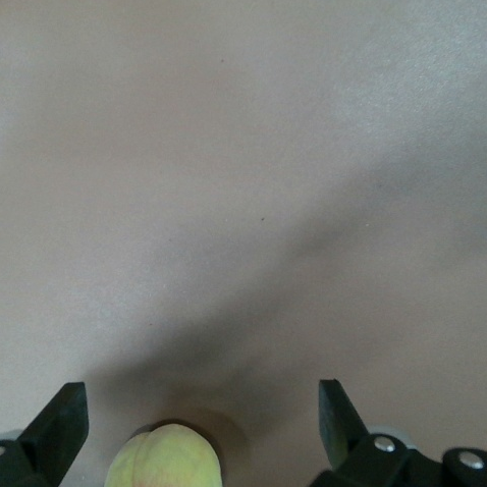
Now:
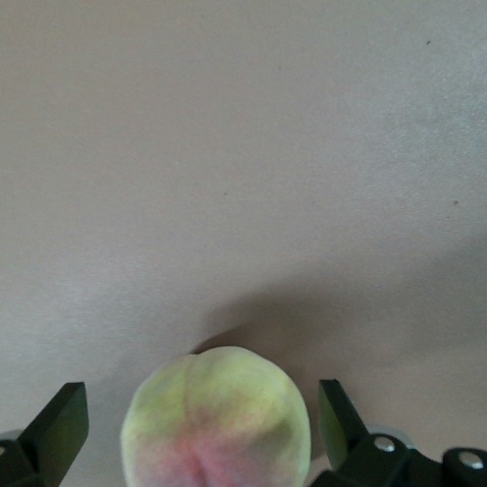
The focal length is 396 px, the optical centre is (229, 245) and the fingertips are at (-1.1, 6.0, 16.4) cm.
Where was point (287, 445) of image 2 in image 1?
out of view
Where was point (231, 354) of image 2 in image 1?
[164, 437]
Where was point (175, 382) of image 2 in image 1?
[128, 464]
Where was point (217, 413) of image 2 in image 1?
[150, 485]
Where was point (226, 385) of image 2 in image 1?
[156, 466]
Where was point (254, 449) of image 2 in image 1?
out of view
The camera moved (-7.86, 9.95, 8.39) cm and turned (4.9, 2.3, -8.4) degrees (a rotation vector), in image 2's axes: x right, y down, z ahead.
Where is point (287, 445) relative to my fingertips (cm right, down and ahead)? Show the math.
In image 1: out of view, so can't triangulate
Depth ≈ 15.4 cm
Right of the camera = (x - centre x) · depth / focal length = (287 - 229) · 15.4 / 396 = 2.3 cm
Down from the camera = (y - centre y) · depth / focal length = (445 - 245) · 15.4 / 396 = 7.8 cm
From the fingertips = (right, down, depth) - fingertips = (2.3, 7.8, 15.4) - (-1.1, 6.0, 16.4) = (3.4, 1.8, -1.0) cm
If I closed now, would that point be between the fingertips? no
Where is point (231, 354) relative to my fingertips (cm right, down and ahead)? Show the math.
In image 1: (164, 437)
Lens distortion: small
Without the rotation = (164, 437) rotated by (-4.9, -2.3, 8.4) degrees = (113, 469)
Disparity in x = 113 - 231 = -118 px
Pixels from centre = 113 - 229 = -116 px
Depth = (focal length · move right - pixels from centre · move ahead) / disparity = (396 · (-7.86) - (-116) · 8.39) / (-118) = (-3112.56 - (-973.24)) / (-118) = -2139.32 / (-118) = 18.1 cm
Right of the camera = (x - centre x) · depth / focal length = (231 - 229) · 18.1 / 396 = 0.1 cm
Down from the camera = (y - centre y) · depth / focal length = (354 - 245) · 18.1 / 396 = 5.0 cm
From the fingertips = (right, down, depth) - fingertips = (0.1, 5.0, 18.1) - (-1.1, 6.0, 16.4) = (1.2, -1.0, 1.7) cm
If I closed now, would that point be between the fingertips? no
